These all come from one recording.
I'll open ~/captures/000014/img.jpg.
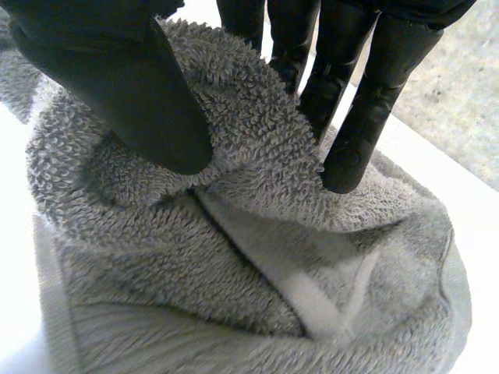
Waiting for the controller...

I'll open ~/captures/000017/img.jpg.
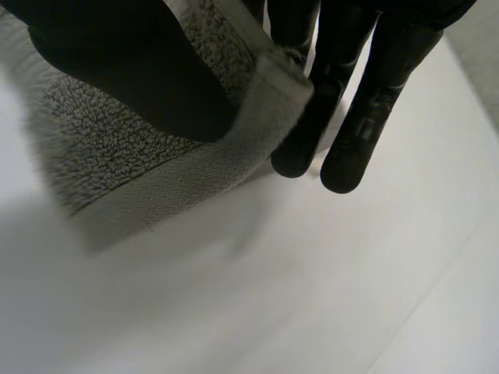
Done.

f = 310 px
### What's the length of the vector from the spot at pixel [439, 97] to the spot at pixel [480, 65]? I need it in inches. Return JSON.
{"answer_in": 5.0}

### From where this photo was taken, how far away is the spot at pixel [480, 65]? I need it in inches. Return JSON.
{"answer_in": 21.1}

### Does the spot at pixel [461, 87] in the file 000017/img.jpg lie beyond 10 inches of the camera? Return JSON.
{"answer": true}

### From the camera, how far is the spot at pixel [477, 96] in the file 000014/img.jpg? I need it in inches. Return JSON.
{"answer_in": 20.6}

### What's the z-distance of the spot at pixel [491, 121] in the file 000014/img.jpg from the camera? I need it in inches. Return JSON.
{"answer_in": 20.4}

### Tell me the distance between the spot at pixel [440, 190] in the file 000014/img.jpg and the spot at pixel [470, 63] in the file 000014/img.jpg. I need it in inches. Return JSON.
{"answer_in": 9.1}

